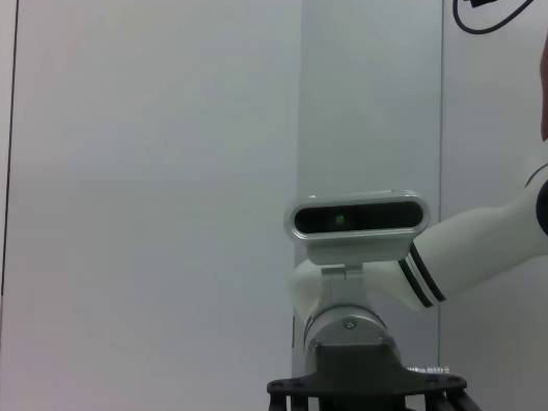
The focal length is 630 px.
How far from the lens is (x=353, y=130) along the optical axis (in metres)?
1.487

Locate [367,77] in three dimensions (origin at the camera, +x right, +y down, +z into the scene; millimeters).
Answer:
(222, -304, 1499)

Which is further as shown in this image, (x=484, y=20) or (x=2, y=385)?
(x=484, y=20)

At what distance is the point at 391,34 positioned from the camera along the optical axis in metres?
1.502

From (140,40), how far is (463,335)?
97.6 centimetres

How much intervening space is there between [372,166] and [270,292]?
0.698 m

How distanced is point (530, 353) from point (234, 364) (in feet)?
2.822

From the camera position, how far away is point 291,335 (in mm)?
848

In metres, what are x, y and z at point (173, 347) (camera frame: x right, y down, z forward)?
(-0.132, 0.187, 0.837)

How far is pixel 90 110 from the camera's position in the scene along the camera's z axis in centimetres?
84.8

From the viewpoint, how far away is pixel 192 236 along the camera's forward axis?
843mm

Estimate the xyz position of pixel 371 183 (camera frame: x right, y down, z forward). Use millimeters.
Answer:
(224, -52, 1464)

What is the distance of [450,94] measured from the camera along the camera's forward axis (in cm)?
148.1

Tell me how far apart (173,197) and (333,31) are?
0.829 meters

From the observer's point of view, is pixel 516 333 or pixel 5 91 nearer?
pixel 5 91

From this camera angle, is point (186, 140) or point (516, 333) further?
point (516, 333)

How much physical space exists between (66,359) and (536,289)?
1.047 metres

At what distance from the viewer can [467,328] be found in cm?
143.0

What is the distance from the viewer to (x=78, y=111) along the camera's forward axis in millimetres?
847

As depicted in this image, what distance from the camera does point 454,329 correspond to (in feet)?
4.691

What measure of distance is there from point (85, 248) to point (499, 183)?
986mm
